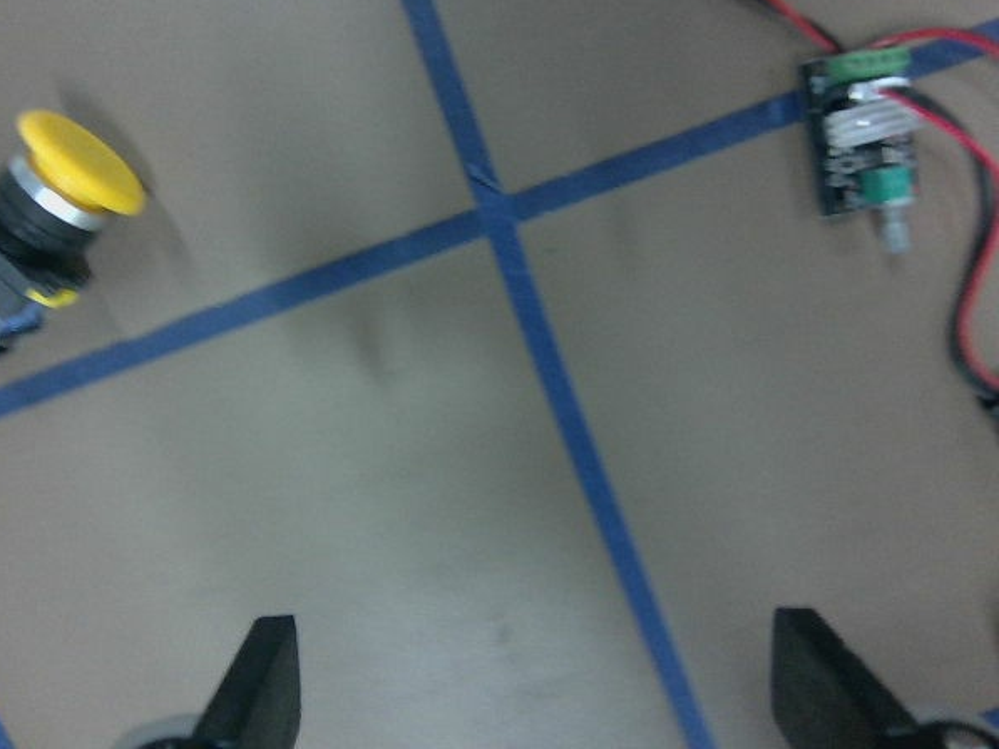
Operator: Forward gap along the gripper's pointing direction between gripper tips and the yellow button @ column 71, row 159?
Robot: 6.9 cm
Operator: Give me the in-plane correction for aiming the gripper at the yellow button @ column 71, row 159.
Robot: Left: 12.5 cm, then up: 10.4 cm
